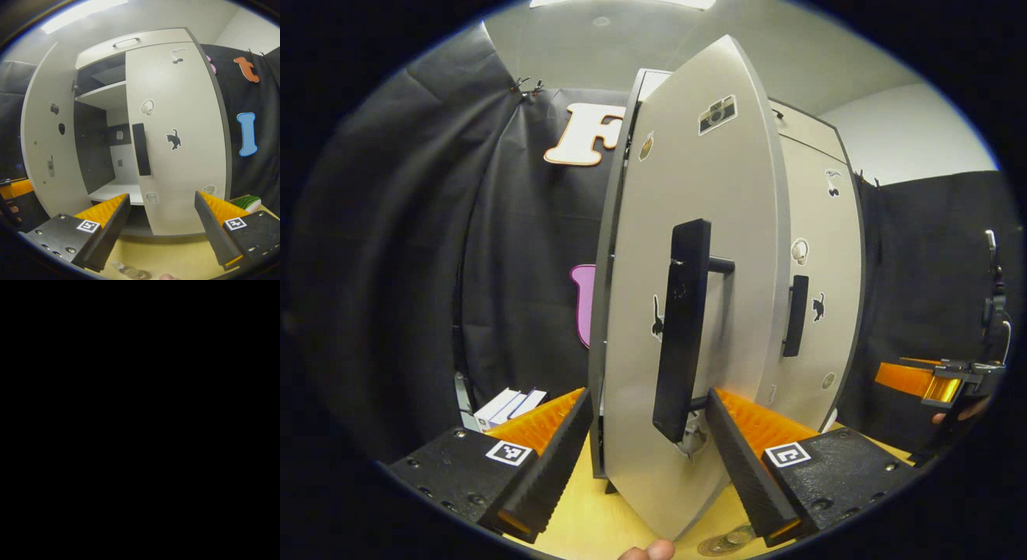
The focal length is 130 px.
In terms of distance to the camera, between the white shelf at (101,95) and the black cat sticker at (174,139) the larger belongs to the white shelf.
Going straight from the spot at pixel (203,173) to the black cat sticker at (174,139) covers 13.2 cm.
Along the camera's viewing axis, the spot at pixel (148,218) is 34.2 cm out.
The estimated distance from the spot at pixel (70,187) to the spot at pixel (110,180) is 28.1 cm.
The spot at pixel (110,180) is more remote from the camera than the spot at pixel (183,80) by 30.8 cm.
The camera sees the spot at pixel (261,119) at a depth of 47.7 cm.
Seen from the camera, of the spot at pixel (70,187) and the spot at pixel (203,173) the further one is the spot at pixel (70,187).
